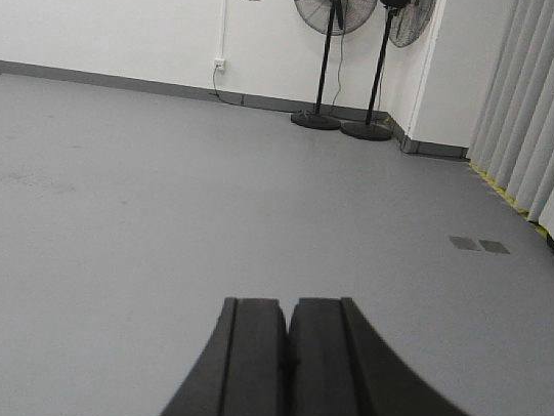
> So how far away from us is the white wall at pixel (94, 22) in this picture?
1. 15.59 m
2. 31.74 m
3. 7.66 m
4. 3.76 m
4
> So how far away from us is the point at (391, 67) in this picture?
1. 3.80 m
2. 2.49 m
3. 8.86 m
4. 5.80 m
1
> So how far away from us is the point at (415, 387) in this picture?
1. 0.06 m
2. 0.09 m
2
